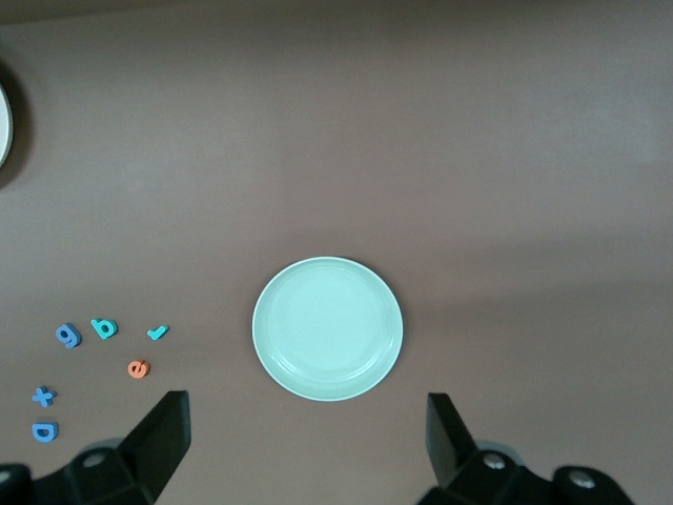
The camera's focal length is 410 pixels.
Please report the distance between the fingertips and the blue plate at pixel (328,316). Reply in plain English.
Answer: The distance separating the blue plate at pixel (328,316) from the fingertips is 39.2 centimeters.
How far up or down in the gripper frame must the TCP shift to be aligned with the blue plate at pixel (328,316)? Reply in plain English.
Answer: For the arm to point straight at the blue plate at pixel (328,316), its up/down shift in the end effector's frame is 7.0 centimeters down.
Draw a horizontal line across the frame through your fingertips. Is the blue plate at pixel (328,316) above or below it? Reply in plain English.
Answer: In the frame, the blue plate at pixel (328,316) is above the fingertips.
